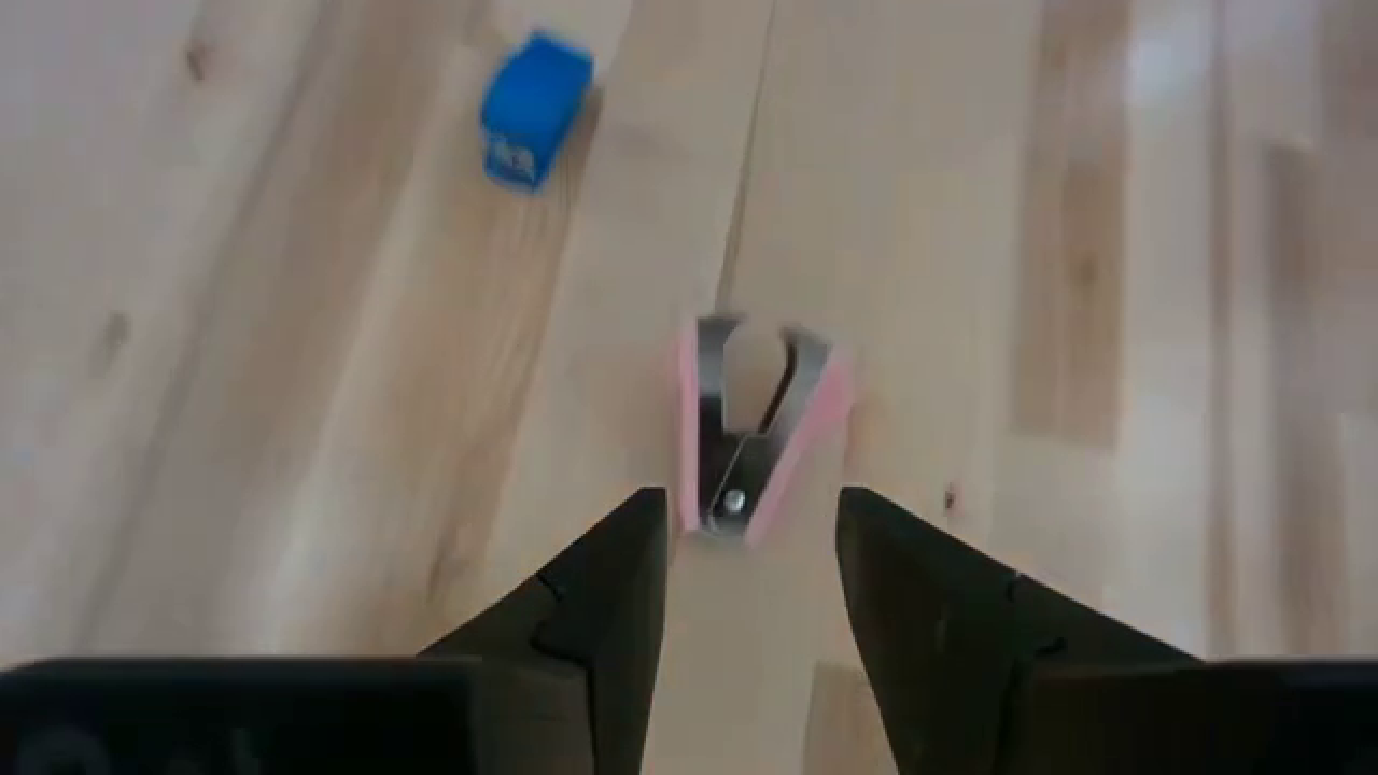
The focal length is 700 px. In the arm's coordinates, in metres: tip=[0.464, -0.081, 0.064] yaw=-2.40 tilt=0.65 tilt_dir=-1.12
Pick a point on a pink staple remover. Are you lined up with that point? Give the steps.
Pink staple remover: pixel (735, 461)
Going straight down, the gripper lands at: (673, 543)
Offset right in the picture ≈ 0.013 m
Offset up in the picture ≈ 0.020 m
Picture right, in the arm's axes = (cos(yaw), sin(yaw)) = (cos(-2.40), sin(-2.40)) = (-0.737, -0.675)
Picture up, in the arm's axes = (-sin(yaw), cos(yaw)) = (0.675, -0.737)
Move = offset right × picture right + offset up × picture up = 0.013 × (-0.737, -0.675) + 0.020 × (0.675, -0.737) = (0.004, -0.024) m
Target = tip + move = (0.464, -0.081) + (0.004, -0.024) = (0.468, -0.105) m
Distance to move = √(0.004² + (-0.024)²) = 0.024 m
Lined up (within 0.02 m)? 0.024 ≥ 0.02, so no
